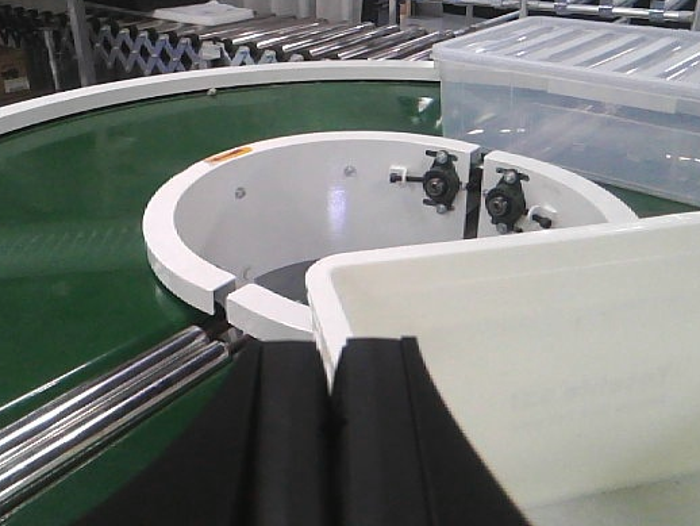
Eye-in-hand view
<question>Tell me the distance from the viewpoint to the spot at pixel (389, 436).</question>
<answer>Roughly 9.4 centimetres from the viewpoint.</answer>
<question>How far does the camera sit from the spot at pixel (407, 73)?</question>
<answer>It's roughly 163.6 centimetres from the lens.</answer>
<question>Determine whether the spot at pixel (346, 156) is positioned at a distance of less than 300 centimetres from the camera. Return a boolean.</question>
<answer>true</answer>
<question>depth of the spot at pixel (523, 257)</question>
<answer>That's 40.6 centimetres.</answer>
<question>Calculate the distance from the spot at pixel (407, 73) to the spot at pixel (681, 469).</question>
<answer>Around 127.5 centimetres, point to point.</answer>
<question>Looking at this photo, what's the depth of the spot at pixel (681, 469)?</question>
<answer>Looks like 53.2 centimetres.</answer>
